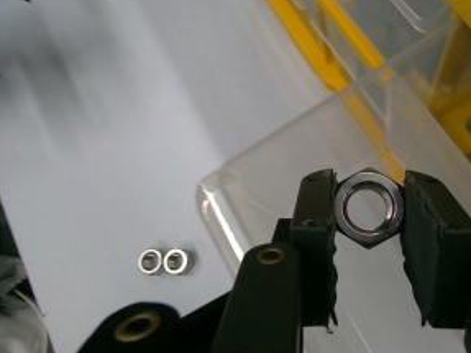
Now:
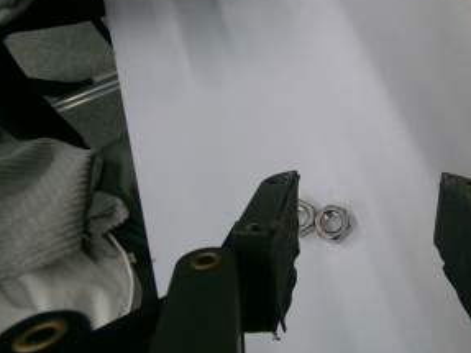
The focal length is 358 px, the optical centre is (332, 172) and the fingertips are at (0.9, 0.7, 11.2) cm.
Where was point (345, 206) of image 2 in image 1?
[188, 245]
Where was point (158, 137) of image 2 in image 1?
[32, 209]
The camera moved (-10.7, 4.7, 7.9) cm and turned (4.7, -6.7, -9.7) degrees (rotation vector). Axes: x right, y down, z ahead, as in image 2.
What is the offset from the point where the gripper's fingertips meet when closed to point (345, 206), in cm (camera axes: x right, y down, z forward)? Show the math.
Match in image 1: (188, 245)
Lens distortion: small
Without the rotation = (188, 245) rotated by (-4.7, 6.7, 9.7) degrees = (220, 251)
Shift in x = 220 − 345 = -125 px
Pixels from centre = 220 − 332 = -112 px
Depth = (focal length × move right − pixels from centre × move ahead) ÷ shift = (358 × (-10.7) − (-112) × 7.9) ÷ (-125) = (-3830.6 − (-884.8)) ÷ (-125) = -2945.8 ÷ (-125) = 23.6 cm
Right of the camera = (x − centre x) × depth ÷ focal length = (345 − 332) × 23.6 ÷ 358 = 0.9 cm
Down from the camera = (y − centre y) × depth ÷ focal length = (206 − 172) × 23.6 ÷ 358 = 2.2 cm
Offset = (right, down, depth) − fingertips = (0.9, 2.2, 23.6) − (0.9, 0.7, 11.2) = (0.0, 1.5, 12.4) cm
Would closing now pinch that exact spot? no
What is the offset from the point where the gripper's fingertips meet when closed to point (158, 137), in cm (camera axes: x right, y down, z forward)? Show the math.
Match in image 1: (32, 209)
Lens distortion: small
Without the rotation = (32, 209) rotated by (-4.7, 6.7, 9.7) degrees = (92, 190)
Shift in x = 92 − 158 = -66 px
Pixels from centre = 92 − 332 = -240 px
Depth = (focal length × move right − pixels from centre × move ahead) ÷ shift = (358 × (-10.7) − (-240) × 7.9) ÷ (-66) = (-3830.6 − (-1896)) ÷ (-66) = -1934.6 ÷ (-66) = 29.3 cm
Right of the camera = (x − centre x) × depth ÷ focal length = (158 − 332) × 29.3 ÷ 358 = -14.2 cm
Down from the camera = (y − centre y) × depth ÷ focal length = (137 − 172) × 29.3 ÷ 358 = -2.9 cm
Offset = (right, down, depth) − fingertips = (-14.2, -2.9, 29.3) − (0.9, 0.7, 11.2) = (-15.1, -3.6, 18.1) cm
Would closing now pinch that exact spot? no
